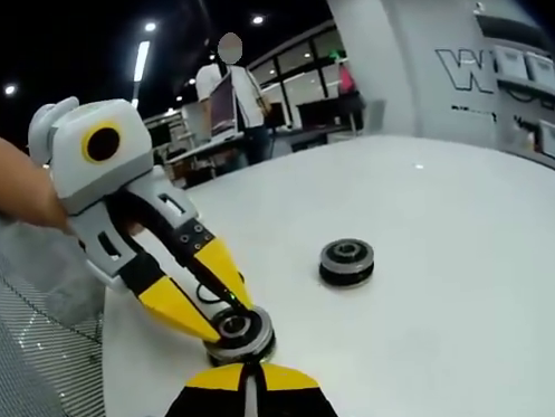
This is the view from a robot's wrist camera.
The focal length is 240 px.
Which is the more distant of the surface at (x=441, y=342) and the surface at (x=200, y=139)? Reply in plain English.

The surface at (x=200, y=139) is the more distant one.

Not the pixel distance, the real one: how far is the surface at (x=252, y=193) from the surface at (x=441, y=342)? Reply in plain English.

It's about 385 mm.

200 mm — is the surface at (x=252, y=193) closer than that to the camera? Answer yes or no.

no

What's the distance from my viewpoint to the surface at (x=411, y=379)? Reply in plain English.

Somewhere near 80 mm.

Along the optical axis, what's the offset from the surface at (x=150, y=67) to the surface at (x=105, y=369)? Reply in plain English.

Close to -2673 mm.

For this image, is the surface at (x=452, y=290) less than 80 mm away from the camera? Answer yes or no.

no

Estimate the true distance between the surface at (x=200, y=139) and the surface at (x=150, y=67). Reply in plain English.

About 1632 mm.

